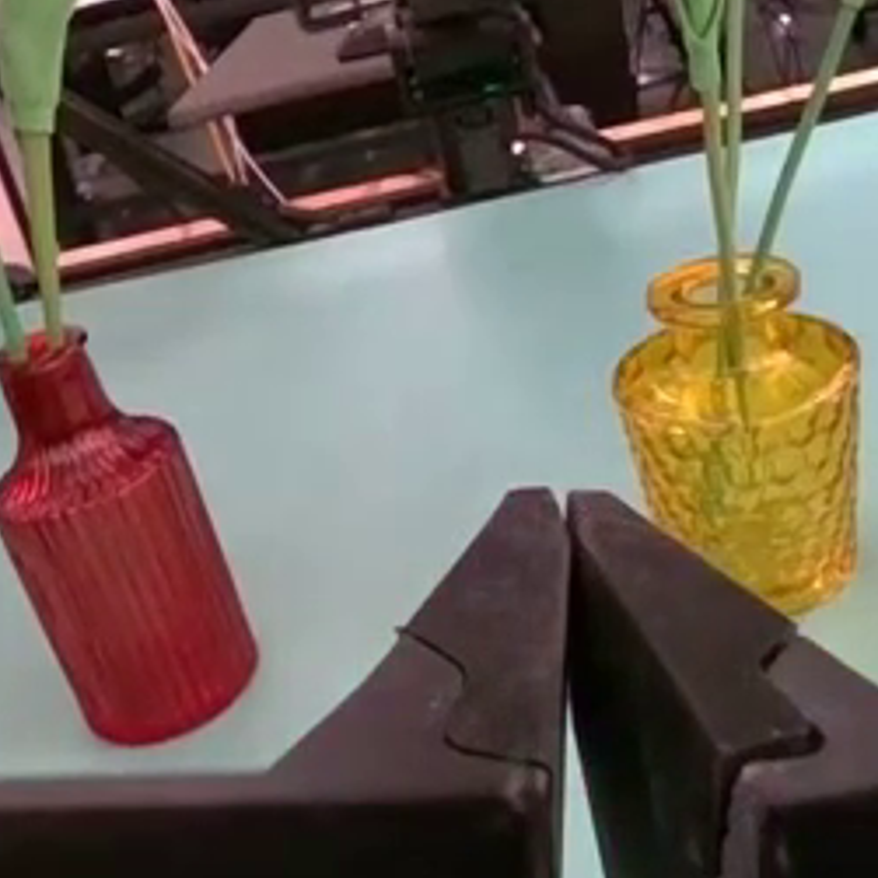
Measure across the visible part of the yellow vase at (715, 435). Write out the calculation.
Actual size ≈ 6.4 cm
Endpoints: (626, 434), (854, 438)
Size in pixels = √((854 - 626)² + (438 - 434)²) = 228 px
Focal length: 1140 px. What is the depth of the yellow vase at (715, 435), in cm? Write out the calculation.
Depth = focal length · actual size / size in pixels = 1140 · 6.4 / 228 = 32.0 cm
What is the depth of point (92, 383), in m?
0.334
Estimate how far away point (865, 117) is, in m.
0.747
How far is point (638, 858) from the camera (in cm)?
7.9
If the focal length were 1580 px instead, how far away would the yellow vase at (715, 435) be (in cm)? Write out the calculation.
Depth = focal length · actual size / size in pixels = 1580 · 6.4 / 228 = 44.4 cm
